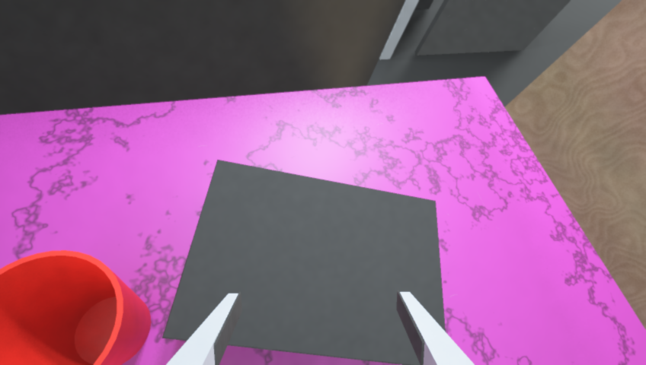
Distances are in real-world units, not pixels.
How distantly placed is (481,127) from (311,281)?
353 mm

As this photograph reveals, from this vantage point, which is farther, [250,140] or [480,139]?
[480,139]

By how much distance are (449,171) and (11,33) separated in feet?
2.350

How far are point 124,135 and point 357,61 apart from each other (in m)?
0.610

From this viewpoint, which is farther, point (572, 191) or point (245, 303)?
point (572, 191)

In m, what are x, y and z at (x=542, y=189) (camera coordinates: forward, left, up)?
(0.409, -0.292, -0.010)

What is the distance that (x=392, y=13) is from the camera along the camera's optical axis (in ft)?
2.239

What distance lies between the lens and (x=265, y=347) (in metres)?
0.195

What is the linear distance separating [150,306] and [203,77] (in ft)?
1.859

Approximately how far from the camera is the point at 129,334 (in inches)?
7.57

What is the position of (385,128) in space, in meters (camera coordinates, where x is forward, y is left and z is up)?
(0.401, -0.081, 0.071)

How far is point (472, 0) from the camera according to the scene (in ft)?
5.211

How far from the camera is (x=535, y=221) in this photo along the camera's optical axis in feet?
1.258

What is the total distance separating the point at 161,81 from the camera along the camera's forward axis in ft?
2.208

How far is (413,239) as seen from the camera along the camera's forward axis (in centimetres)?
24.9

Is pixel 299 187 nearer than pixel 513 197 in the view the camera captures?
Yes

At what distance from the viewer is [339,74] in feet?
2.658

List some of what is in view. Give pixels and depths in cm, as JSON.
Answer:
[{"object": "cup", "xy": [68, 312], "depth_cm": 22.8}, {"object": "box", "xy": [310, 265], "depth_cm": 22.3}]
